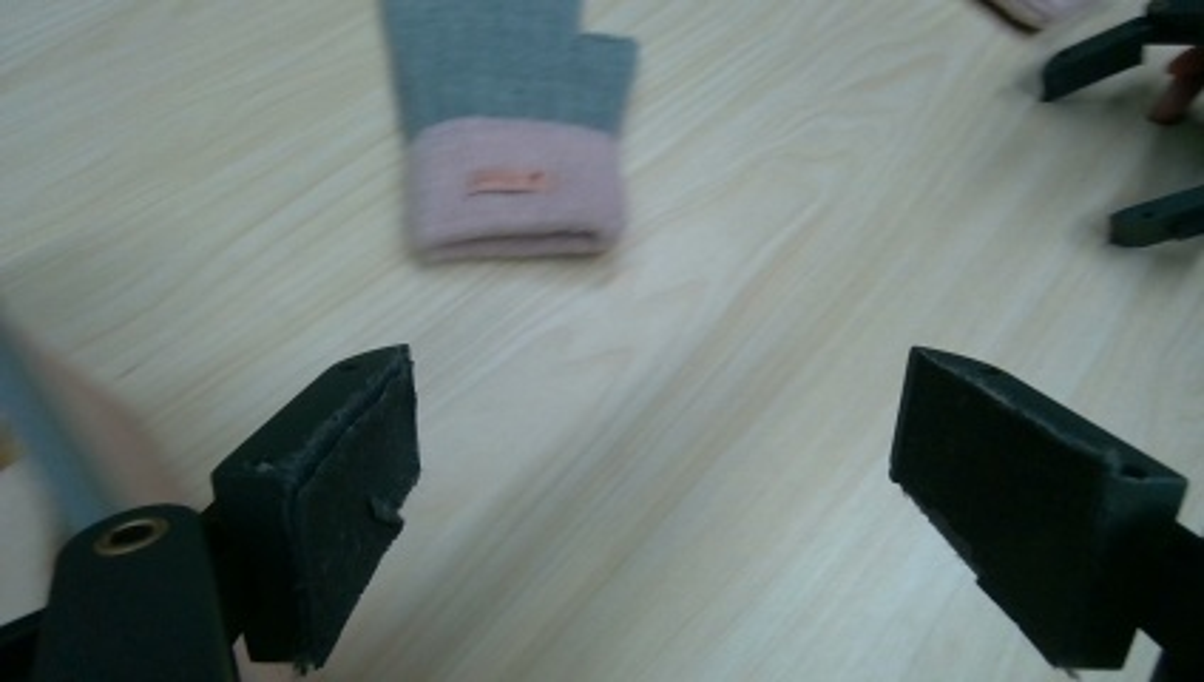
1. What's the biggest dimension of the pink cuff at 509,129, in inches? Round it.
Roughly 3in
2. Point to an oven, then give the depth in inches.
Oven not visible
